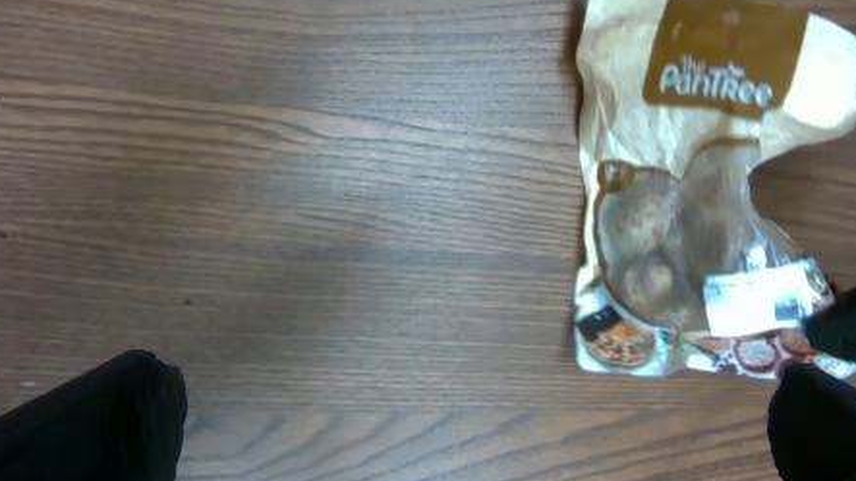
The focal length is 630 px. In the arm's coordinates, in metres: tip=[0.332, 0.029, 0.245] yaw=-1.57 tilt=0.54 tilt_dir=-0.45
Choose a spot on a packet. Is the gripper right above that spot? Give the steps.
Packet: pixel (727, 80)
Where the gripper would land: (348, 240)
Error right in the picture ≈ 0.187 m
Error up in the picture ≈ 0.087 m
Picture right, in the arm's axes = (cos(yaw), sin(yaw)) = (cos(-1.57), sin(-1.57)) = (0.001, -1.000)
Picture up, in the arm's axes = (-sin(yaw), cos(yaw)) = (1.000, 0.001)
Move = error right × picture right + error up × picture up = 0.187 × (0.001, -1.000) + 0.087 × (1.000, 0.001) = (0.087, -0.187) m
New position = tip + move = (0.332, 0.029) + (0.087, -0.187) = (0.419, -0.158) m
Length of the move = √(0.087² + (-0.187)²) = 0.206 m
Lined up (within 0.02 m)? 0.206 ≥ 0.02, so no
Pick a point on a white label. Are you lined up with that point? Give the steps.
White label: pixel (762, 300)
Where the gripper would land: (348, 240)
Error right in the picture ≈ 0.212 m
Error up in the picture ≈ -0.029 m
Picture right, in the arm's axes = (cos(yaw), sin(yaw)) = (cos(-1.57), sin(-1.57)) = (0.001, -1.000)
Picture up, in the arm's axes = (-sin(yaw), cos(yaw)) = (1.000, 0.001)
Move = error right × picture right + error up × picture up = 0.212 × (0.001, -1.000) + (-0.029) × (1.000, 0.001) = (-0.029, -0.212) m
New position = tip + move = (0.332, 0.029) + (-0.029, -0.212) = (0.303, -0.183) m
Length of the move = √((-0.029)² + (-0.212)²) = 0.214 m
Lined up (within 0.02 m)? 0.214 ≥ 0.02, so no
